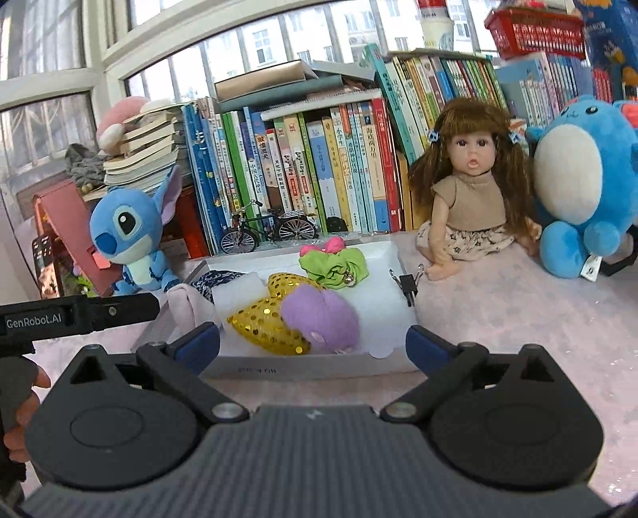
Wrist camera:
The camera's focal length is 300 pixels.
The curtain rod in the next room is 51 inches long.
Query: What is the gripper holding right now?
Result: The gripper is open and isn't holding anything.
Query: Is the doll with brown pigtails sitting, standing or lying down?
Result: Sitting up
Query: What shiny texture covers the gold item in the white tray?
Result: Sequins
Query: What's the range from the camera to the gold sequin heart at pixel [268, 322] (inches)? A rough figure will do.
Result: 11 inches.
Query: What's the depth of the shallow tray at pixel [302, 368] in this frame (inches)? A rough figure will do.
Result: 10 inches.
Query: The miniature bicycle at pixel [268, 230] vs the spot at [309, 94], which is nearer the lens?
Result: The spot at [309, 94].
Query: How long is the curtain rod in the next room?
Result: 51 inches
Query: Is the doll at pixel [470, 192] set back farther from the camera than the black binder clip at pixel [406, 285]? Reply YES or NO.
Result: YES.
